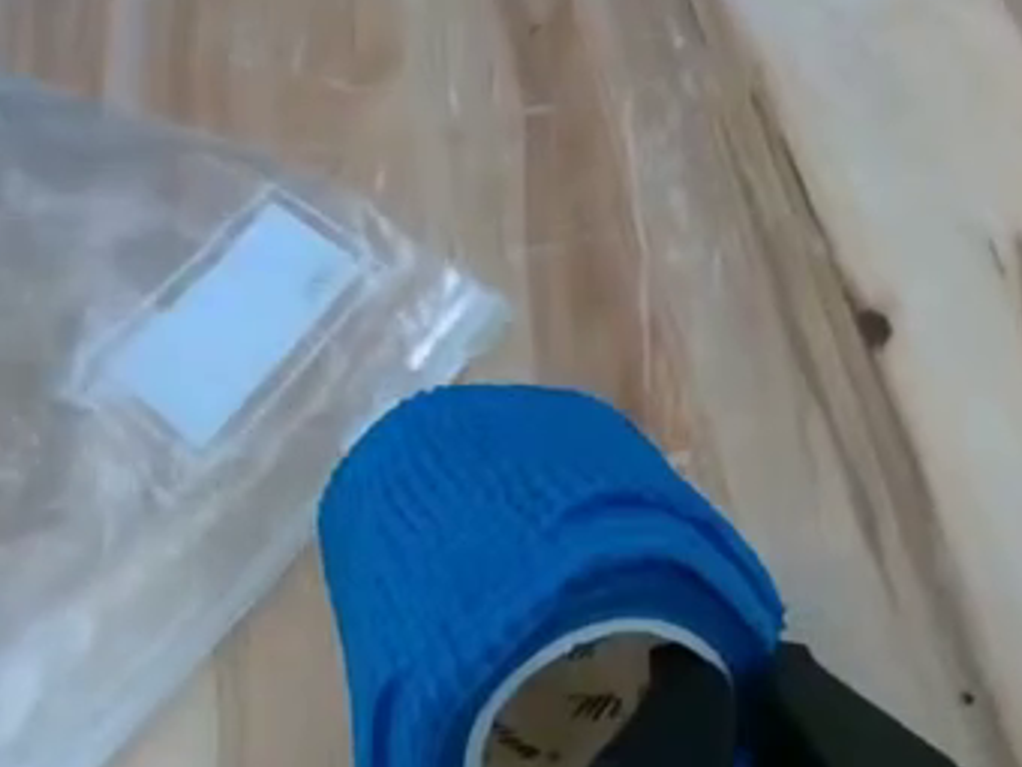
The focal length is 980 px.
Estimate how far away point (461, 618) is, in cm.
10.3
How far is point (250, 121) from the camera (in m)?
0.25
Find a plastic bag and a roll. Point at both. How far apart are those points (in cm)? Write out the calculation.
Plastic bag: at (22, 392), depth ≈ 22.4 cm
Roll: at (530, 551), depth ≈ 10.5 cm
Offset in the image plane ≈ 13.4 cm
Depth offset = 22.4 - 10.5 = 11.9 cm
Distance = √(offset in the image plane² + depth offset²) = √(13.4² + 11.9²) = 17.9 cm
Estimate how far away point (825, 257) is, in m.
0.19
